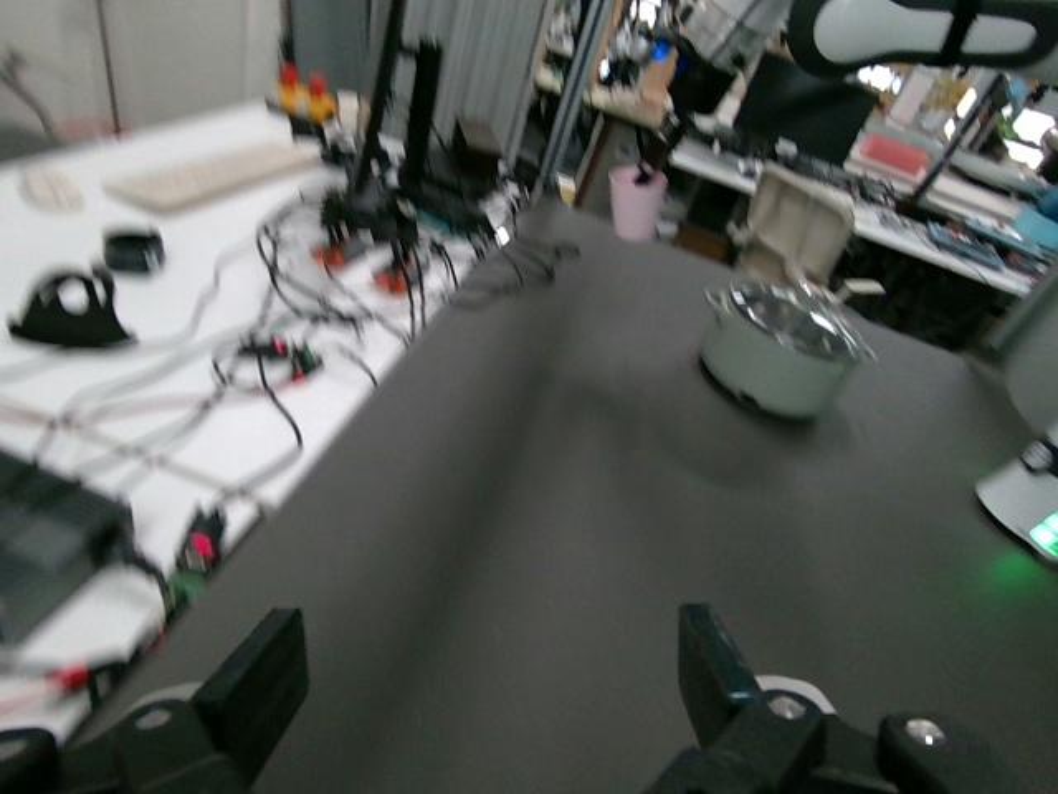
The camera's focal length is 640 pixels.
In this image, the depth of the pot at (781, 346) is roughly 993 millimeters.
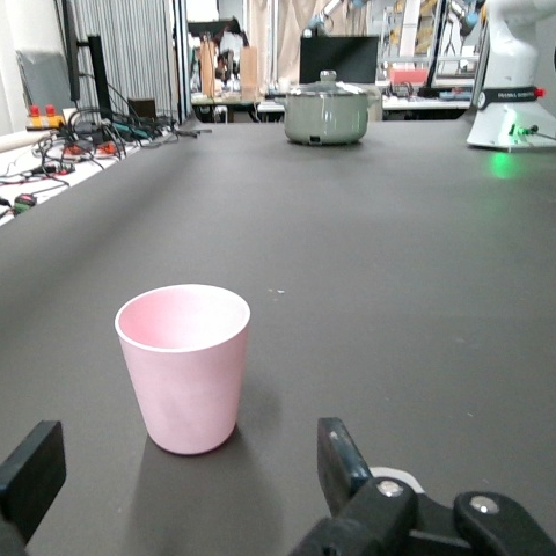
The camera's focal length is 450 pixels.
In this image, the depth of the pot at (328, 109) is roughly 1245 millimeters.
